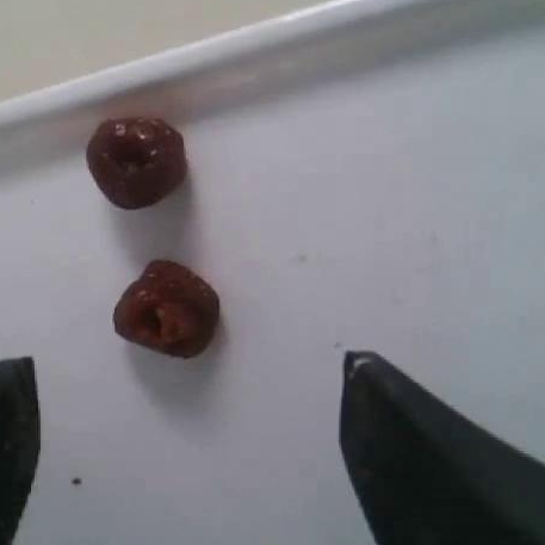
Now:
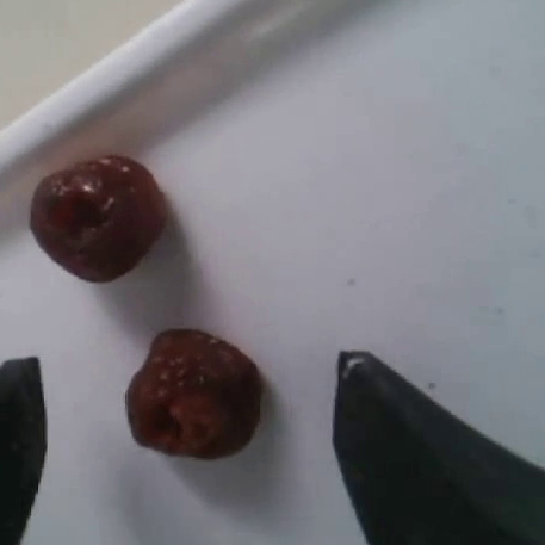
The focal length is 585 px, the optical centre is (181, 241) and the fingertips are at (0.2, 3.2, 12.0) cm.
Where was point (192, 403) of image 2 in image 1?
[174, 309]
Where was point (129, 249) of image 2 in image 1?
[157, 189]
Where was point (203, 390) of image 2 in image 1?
[183, 303]
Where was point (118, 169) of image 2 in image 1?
[163, 130]
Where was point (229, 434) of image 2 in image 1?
[193, 338]
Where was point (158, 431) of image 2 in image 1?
[140, 324]
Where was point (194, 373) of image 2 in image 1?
[179, 290]
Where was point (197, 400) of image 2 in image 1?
[178, 307]
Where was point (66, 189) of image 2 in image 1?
[126, 132]
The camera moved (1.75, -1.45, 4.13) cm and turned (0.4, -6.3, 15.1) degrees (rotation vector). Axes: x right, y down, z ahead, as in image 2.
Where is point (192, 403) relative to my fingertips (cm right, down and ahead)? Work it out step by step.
In image 1: (174, 309)
Lens distortion: small
Corrected for the turn = (174, 309) rotated by (-0.4, 6.3, -15.1) degrees = (256, 305)
Disparity in y = 305 − 403 = -98 px
Pixels from centre = 305 − 241 = 64 px
Depth = (focal length × move down − pixels from centre × move ahead) ÷ disparity = (585 × (-1.45) − 64 × 4.13) ÷ (-98) = (-848.25 − 264.32) ÷ (-98) = -1112.57 ÷ (-98) = 11.4 cm
Right of the camera = (x − centre x) × depth ÷ focal length = (192 − 181) × 11.4 ÷ 585 = 0.2 cm
Down from the camera = (y − centre y) × depth ÷ focal length = (403 − 241) × 11.4 ÷ 585 = 3.2 cm
Offset = (right, down, depth) − fingertips = (0.2, 3.2, 11.4) − (0.2, 3.2, 12.0) = (0.0, 0.0, -0.6) cm
Between the fingers? yes
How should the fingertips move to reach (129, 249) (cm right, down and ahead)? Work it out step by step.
In image 1: (157, 189)
Lens distortion: small
Corrected for the turn = (157, 189) rotated by (-0.4, 6.3, -15.1) degrees = (208, 193)
Disparity in x = 208 − 129 = 79 px
Pixels from centre = 208 − 181 = 27 px
Depth = (focal length × move right − pixels from centre × move ahead) ÷ disparity = (585 × 1.75 − 27 × 4.13) ÷ 79 = (1023.75 − 111.51) ÷ 79 = 912.24 ÷ 79 = 11.5 cm
Right of the camera = (x − centre x) × depth ÷ focal length = (129 − 181) × 11.5 ÷ 585 = -1.0 cm
Down from the camera = (y − centre y) × depth ÷ focal length = (249 − 241) × 11.5 ÷ 585 = 0.2 cm
Offset = (right, down, depth) − fingertips = (-1.0, 0.2, 11.5) − (0.2, 3.2, 12.0) = (-1.2, -3.0, -0.5) cm
Between the fingers? no
